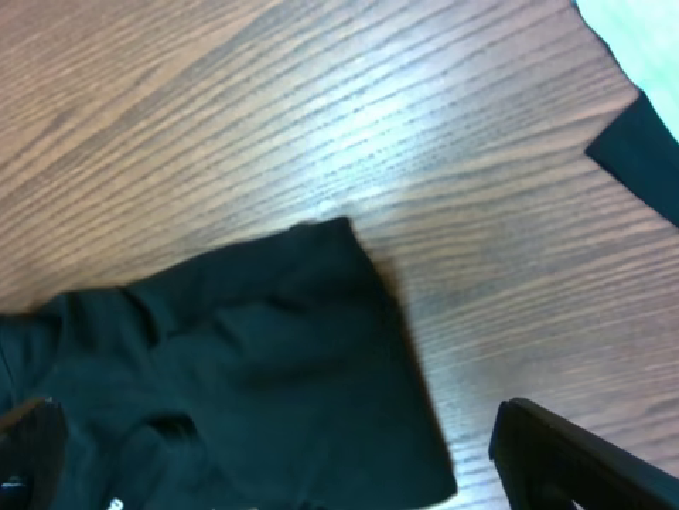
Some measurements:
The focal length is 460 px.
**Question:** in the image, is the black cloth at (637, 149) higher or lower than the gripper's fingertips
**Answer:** higher

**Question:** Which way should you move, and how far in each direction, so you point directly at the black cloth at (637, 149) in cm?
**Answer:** right 18.3cm, up 2.3cm

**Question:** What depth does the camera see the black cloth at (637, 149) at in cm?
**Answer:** 23.4cm

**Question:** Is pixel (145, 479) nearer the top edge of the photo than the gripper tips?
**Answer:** no

